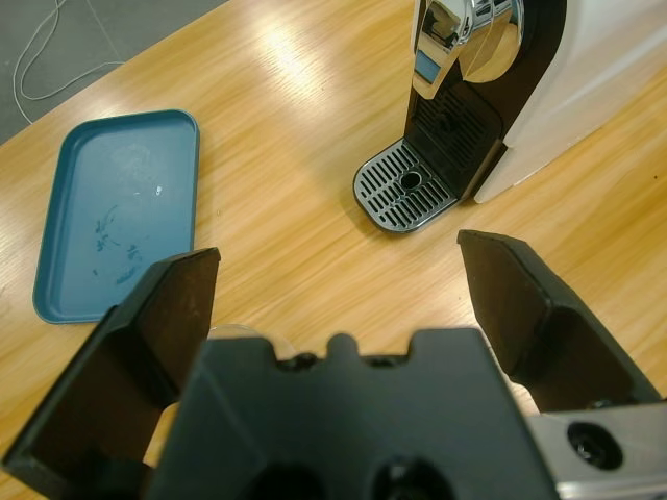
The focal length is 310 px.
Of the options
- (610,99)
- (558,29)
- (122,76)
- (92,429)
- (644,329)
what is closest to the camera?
(92,429)

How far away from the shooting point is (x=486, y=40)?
149 millimetres

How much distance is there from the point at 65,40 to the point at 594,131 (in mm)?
2264

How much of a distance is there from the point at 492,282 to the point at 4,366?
18.29 inches

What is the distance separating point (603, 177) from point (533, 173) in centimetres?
6.9

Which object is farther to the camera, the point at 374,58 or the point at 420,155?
the point at 374,58

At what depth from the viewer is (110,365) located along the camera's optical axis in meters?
0.069

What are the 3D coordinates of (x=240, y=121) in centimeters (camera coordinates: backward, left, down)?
(-35.8, 11.6, -17.2)

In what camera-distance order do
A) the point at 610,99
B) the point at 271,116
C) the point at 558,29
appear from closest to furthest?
the point at 558,29, the point at 610,99, the point at 271,116

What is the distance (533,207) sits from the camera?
30.3 centimetres

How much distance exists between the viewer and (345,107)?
0.349 meters

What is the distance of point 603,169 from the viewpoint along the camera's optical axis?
12.03 inches

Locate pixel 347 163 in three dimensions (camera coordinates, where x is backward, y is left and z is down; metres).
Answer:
(-0.333, -0.008, -0.115)

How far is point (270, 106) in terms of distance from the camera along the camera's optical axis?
35.9 centimetres

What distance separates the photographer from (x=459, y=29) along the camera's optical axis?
0.482 ft

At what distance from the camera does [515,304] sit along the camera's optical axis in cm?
8.6

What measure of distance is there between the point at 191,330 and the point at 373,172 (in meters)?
0.245

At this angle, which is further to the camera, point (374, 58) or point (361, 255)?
point (374, 58)

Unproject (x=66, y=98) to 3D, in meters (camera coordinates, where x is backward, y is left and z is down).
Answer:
(-1.382, 1.259, -0.789)

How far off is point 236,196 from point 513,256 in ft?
1.003

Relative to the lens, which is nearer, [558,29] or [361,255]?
[558,29]

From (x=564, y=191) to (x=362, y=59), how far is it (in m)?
0.265

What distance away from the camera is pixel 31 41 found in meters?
1.521
